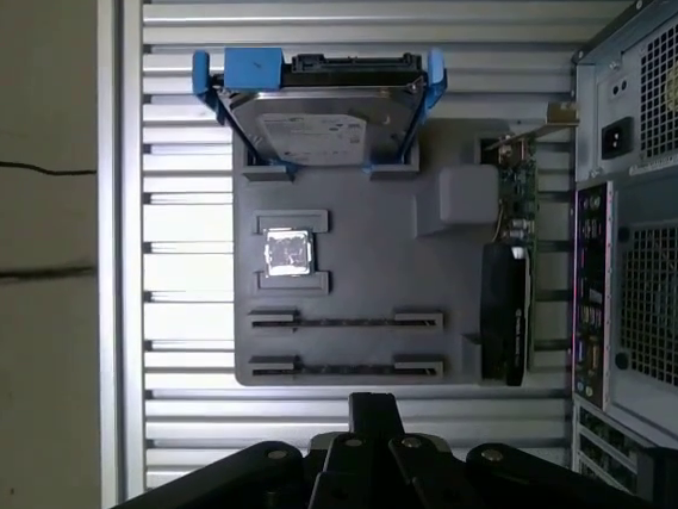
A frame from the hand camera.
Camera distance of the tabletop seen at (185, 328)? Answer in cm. 37.5 cm, roughly.
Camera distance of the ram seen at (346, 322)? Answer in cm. 36.5 cm, roughly.
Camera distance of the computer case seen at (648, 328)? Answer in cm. 27.7 cm, roughly.
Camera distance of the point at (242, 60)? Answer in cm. 21.6 cm, roughly.
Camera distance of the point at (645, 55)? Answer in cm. 30.0 cm, roughly.
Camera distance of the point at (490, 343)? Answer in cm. 31.9 cm, roughly.
